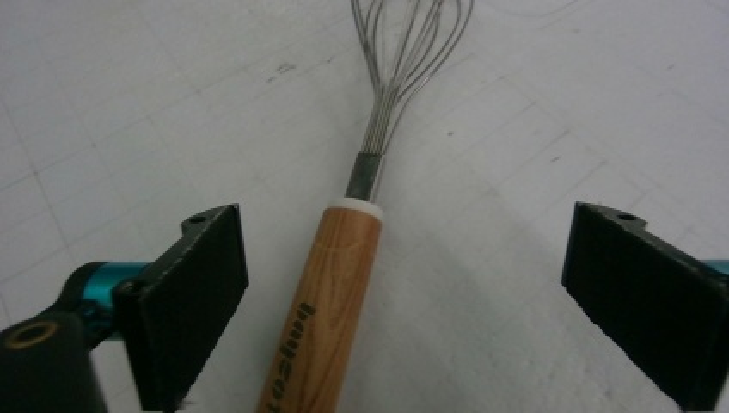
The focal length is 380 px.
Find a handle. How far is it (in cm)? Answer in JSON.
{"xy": [301, 388], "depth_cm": 9.4}
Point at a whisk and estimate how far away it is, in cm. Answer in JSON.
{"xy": [422, 24], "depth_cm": 19.0}
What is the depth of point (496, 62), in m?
0.18
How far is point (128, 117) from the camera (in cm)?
16.2
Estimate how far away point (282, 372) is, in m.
0.10
